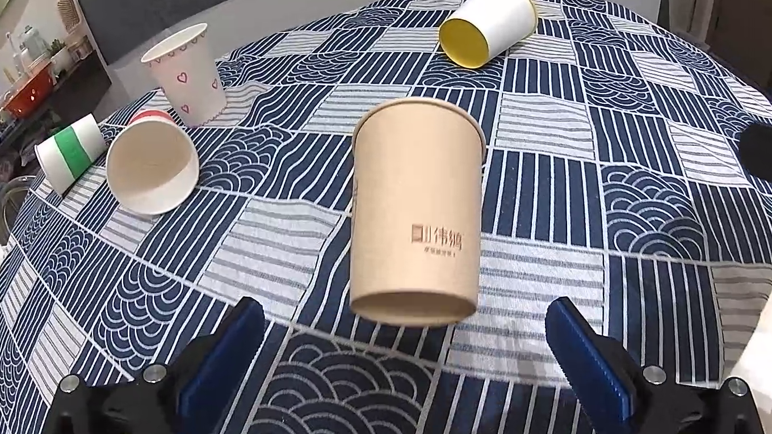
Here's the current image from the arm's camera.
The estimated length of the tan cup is 97 millimetres.
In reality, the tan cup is 53 millimetres wide.
